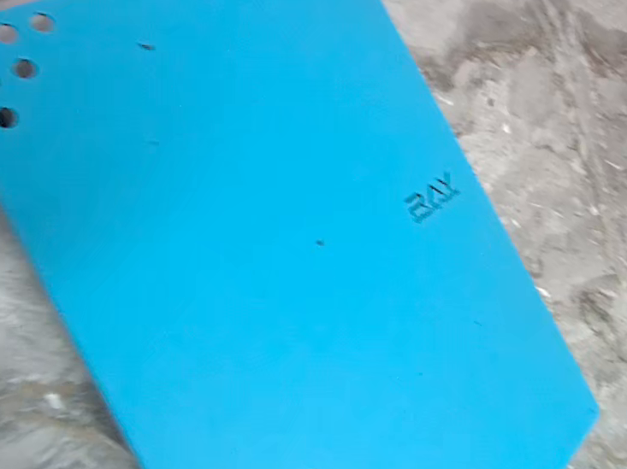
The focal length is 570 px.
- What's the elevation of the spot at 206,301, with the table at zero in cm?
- Its height is 1.7 cm.
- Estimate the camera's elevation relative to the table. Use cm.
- It's 24.9 cm up.
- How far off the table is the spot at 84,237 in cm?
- It's 2.0 cm up.
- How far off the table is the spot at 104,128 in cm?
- Its height is 1.8 cm.
